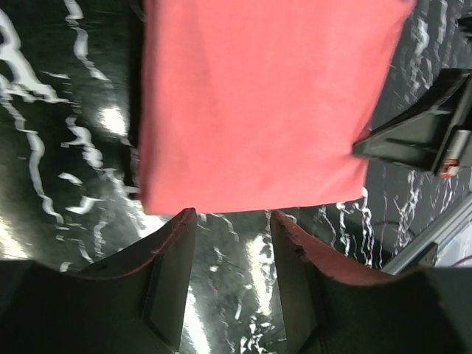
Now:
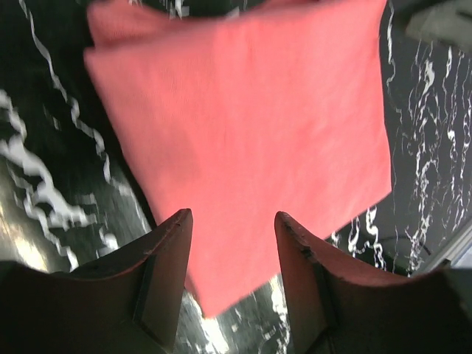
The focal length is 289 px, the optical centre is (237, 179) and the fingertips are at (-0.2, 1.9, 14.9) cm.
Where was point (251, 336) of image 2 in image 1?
[232, 283]
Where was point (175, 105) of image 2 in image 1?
out of view
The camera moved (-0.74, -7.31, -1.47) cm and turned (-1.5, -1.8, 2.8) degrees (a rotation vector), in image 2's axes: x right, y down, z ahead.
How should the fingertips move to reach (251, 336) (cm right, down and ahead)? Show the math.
Match in image 1: (232, 283)
Lens distortion: small
With the camera's turn undone = (232, 283) rotated by (1.5, 1.8, -2.8) degrees = (246, 274)
Parallax in y = 274 - 336 = -62 px
Pixels from centre = 274 - 179 = 95 px
Depth = (focal length * move down - pixels from centre * move ahead) / parallax = (289 * (-7.31) - 95 * (-1.47)) / (-62) = (-2112.59 - (-139.65)) / (-62) = -1972.94 / (-62) = 31.8 cm
Right of the camera ~ 1.6 cm
Down from the camera ~ 17.5 cm
Offset = (right, down, depth) - fingertips = (1.6, 17.5, 31.8) - (-0.2, 1.9, 14.9) = (1.8, 15.6, 16.9) cm
Between the fingers? no
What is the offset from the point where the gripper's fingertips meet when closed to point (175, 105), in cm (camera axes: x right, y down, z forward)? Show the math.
Match in image 1: out of view, so can't triangulate
Estimated depth ~ 16.9 cm
Right of the camera = (x - centre x) * depth / focal length = (175 - 237) * 16.9 / 289 = -3.6 cm
Down from the camera = (y - centre y) * depth / focal length = (105 - 179) * 16.9 / 289 = -4.3 cm
Offset = (right, down, depth) - fingertips = (-3.6, -4.3, 16.9) - (-0.2, 1.9, 14.9) = (-3.4, -6.2, 2.0) cm
Between the fingers? no
